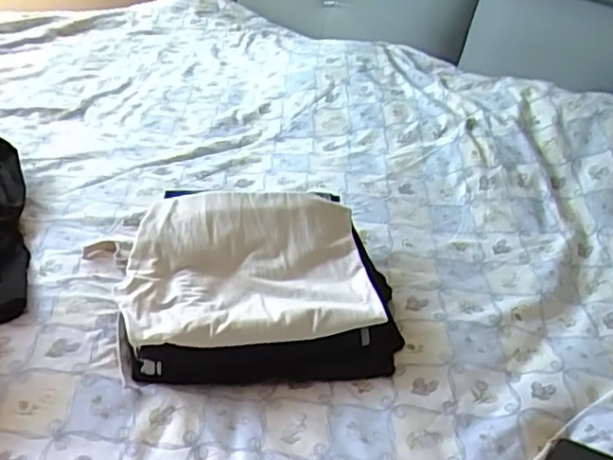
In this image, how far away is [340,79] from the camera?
1359 mm

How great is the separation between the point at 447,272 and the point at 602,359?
24.0 centimetres

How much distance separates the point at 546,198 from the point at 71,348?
0.814 meters

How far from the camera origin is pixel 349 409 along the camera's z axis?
70.7cm

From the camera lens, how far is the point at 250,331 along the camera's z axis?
704 millimetres

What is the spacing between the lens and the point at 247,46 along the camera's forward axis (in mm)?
1675

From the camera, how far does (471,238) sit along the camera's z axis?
100.7 centimetres

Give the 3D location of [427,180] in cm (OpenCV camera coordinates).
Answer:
(22.0, -9.1, 112.6)

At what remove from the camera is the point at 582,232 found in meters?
1.034

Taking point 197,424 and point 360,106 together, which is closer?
point 197,424

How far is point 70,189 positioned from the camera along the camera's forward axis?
1011 millimetres

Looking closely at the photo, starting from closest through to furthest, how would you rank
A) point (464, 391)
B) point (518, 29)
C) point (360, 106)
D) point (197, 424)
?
point (197, 424) → point (464, 391) → point (360, 106) → point (518, 29)

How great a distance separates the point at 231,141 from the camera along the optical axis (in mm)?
1240

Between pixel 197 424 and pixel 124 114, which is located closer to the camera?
pixel 197 424

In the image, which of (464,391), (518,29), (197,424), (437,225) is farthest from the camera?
(518,29)

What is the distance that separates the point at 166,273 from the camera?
0.760m

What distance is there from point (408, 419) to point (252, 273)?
25.7 centimetres

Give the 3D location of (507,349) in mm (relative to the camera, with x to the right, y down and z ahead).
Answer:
(262, 156, 805)

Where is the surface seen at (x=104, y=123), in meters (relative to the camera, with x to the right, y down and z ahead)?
(-0.412, -0.217, 1.260)

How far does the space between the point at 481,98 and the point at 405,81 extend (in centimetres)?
17.7

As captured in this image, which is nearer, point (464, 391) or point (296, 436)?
point (296, 436)

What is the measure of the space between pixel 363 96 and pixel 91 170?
22.84 inches

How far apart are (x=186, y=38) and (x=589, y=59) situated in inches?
44.12
